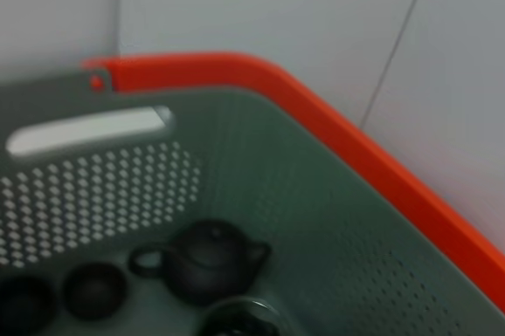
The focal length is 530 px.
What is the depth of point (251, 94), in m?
0.387
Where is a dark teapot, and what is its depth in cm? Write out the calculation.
Pixel: (210, 263)
Endpoints: (177, 295), (219, 219)
Span in the image = sqrt((219 - 177)^2 + (295 - 219)^2) = 87 px
Real span: about 6.8 cm
Depth = focal length * real span / span in the image = 530 * 6.8 / 87 = 41.4 cm
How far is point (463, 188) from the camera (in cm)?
36.3
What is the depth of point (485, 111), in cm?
33.5
